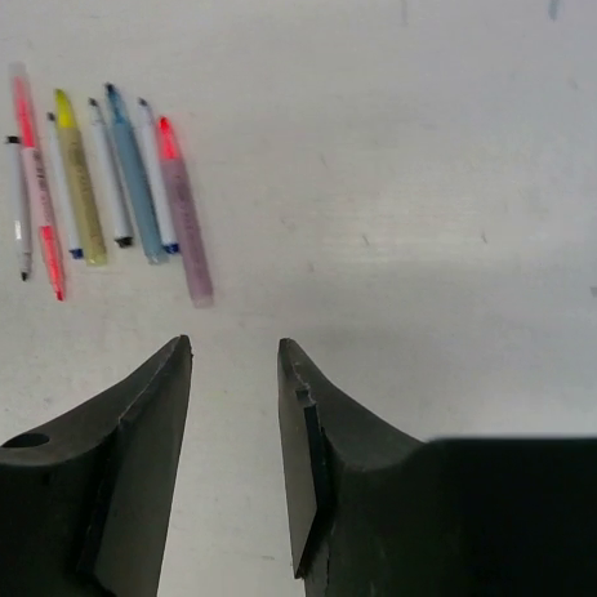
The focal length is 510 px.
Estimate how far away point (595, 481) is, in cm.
3.4
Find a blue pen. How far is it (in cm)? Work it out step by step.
Position in the image: (123, 132)
Opposite edges: (109, 84), (158, 262)
Span in the image = √((158 − 109)² + (262 − 84)²) = 185 px
True span ≈ 10.6 cm
Distance = focal length × true span / span in the image = 510 × 10.6 / 185 = 29.2 cm
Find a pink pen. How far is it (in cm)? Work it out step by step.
Position in the image: (174, 174)
Opposite edges: (162, 117), (204, 306)
Span in the image = √((204 − 162)² + (306 − 117)²) = 194 px
True span ≈ 10.7 cm
Distance = focal length × true span / span in the image = 510 × 10.7 / 194 = 28.1 cm
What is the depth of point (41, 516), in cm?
5.3
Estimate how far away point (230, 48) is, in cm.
26.5
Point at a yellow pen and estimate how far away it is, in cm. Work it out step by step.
Position in the image: (83, 200)
Opposite edges: (59, 90), (97, 264)
Span in the image = √((97 − 59)² + (264 − 90)²) = 178 px
True span ≈ 10.5 cm
Distance = focal length × true span / span in the image = 510 × 10.5 / 178 = 30.1 cm
